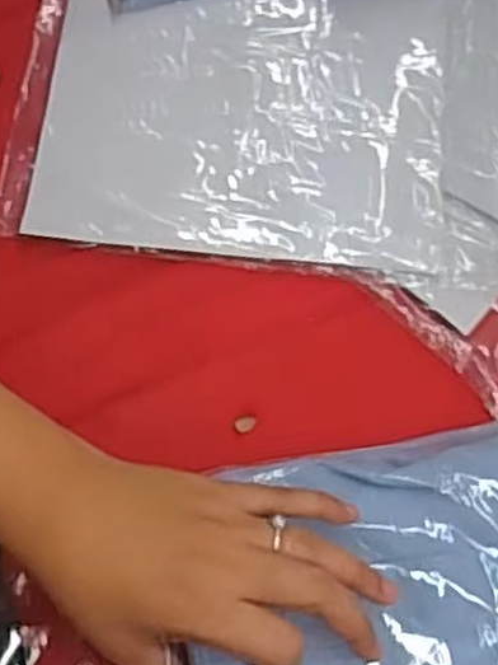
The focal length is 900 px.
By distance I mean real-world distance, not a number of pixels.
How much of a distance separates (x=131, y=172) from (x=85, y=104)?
0.061m

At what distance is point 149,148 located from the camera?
0.567 m

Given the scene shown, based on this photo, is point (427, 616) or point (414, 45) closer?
point (427, 616)

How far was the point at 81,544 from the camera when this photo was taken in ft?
1.343

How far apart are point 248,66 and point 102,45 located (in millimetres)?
100

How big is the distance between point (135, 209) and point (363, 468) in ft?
0.680

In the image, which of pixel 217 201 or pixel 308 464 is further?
pixel 217 201

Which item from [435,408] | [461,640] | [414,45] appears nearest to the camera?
[461,640]

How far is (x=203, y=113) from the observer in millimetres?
577

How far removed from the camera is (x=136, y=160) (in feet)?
1.851

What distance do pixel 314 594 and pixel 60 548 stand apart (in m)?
0.117

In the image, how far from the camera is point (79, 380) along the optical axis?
20.84 inches

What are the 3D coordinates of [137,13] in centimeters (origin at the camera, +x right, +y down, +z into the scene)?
(-7.5, -21.6, 59.7)

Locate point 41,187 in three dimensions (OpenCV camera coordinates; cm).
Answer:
(-13.0, -9.1, 55.5)

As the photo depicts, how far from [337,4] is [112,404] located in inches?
12.15

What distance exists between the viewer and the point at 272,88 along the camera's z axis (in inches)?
22.85

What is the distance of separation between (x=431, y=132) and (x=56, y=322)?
0.262 meters

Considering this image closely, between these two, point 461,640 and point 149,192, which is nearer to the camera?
point 461,640

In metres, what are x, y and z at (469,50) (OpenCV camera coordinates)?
(0.146, -0.187, 0.591)

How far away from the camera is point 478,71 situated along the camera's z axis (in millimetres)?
586

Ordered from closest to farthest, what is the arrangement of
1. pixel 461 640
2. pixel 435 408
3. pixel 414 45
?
1. pixel 461 640
2. pixel 435 408
3. pixel 414 45

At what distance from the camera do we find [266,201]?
0.557 m

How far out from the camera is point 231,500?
17.23 inches
